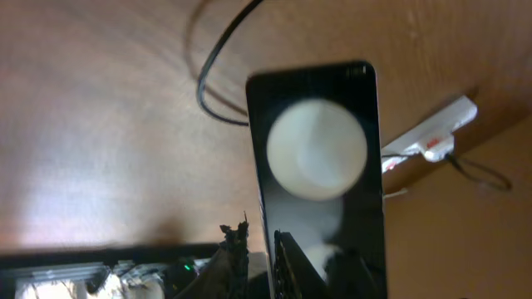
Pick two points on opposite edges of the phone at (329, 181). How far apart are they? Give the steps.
True size: about 7.0 cm
Endpoints: (259, 186), (381, 178)
Apparent size = sqrt((381 - 259)^2 + (186 - 178)^2) = 122 px
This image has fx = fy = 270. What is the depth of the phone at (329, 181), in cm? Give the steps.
Distance = focal length * true size / apparent size = 270 * 7.0 / 122 = 15.5 cm
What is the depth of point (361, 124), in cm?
15.0
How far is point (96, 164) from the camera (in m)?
0.25
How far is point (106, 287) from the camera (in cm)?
41.9
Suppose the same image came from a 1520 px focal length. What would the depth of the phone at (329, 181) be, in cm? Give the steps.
Distance = focal length * true size / apparent size = 1520 * 7.0 / 122 = 87.2 cm
